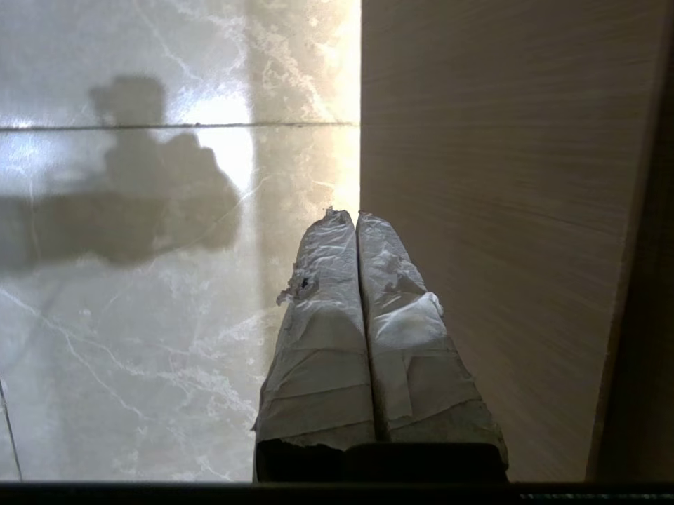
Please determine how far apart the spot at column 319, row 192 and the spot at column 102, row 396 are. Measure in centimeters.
40.0
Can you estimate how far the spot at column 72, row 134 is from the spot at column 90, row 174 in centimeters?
5.0
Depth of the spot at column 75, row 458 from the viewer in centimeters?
58.9
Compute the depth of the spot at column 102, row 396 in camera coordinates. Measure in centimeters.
58.6
